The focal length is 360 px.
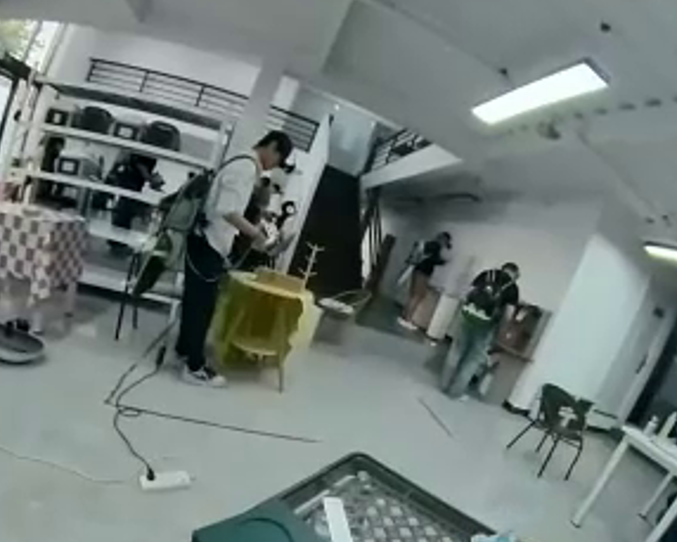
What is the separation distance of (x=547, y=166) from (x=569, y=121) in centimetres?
105.3

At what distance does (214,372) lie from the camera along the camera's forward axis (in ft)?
7.531

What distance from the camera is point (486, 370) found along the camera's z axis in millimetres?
3927

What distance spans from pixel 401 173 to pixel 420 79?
112.35 inches

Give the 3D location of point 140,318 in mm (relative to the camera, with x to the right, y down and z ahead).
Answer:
(-1760, 339, 3069)

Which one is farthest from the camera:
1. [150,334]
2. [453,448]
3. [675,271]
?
[675,271]

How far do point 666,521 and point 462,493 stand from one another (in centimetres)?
124.2

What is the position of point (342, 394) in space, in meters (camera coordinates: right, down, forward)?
(0.013, 0.983, 2.778)

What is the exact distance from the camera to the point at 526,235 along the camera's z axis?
179.95 inches

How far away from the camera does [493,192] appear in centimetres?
543.3

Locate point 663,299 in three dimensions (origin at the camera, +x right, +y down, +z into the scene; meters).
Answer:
(4.809, 0.090, 4.139)

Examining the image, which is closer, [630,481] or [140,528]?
[140,528]

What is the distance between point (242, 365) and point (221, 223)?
1162mm

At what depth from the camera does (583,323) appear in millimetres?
3809

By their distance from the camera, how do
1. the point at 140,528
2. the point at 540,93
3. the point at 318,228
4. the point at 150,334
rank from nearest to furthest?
the point at 140,528
the point at 540,93
the point at 150,334
the point at 318,228

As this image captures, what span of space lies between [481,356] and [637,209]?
2632mm

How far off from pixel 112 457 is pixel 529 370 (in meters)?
4.120

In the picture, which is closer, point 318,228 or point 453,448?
point 453,448

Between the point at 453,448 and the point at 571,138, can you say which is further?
the point at 571,138

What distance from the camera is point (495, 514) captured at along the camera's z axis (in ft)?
5.328

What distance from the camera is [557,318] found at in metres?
3.702

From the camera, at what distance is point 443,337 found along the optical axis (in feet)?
17.076

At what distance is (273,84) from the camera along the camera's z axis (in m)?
3.810
